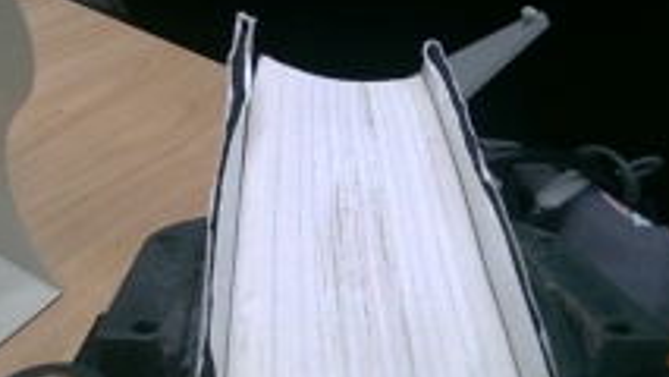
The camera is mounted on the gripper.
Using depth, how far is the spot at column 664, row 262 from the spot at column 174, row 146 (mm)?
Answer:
300 mm
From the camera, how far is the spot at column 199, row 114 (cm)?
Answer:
The camera is 49.1 cm from the spot at column 199, row 114.
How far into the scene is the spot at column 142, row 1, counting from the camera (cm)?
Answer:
Close to 142.8 cm.
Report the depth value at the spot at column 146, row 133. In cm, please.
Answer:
About 45.9 cm from the camera.
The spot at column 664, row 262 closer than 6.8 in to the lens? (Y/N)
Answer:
N
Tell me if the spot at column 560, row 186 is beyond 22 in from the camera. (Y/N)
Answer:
N
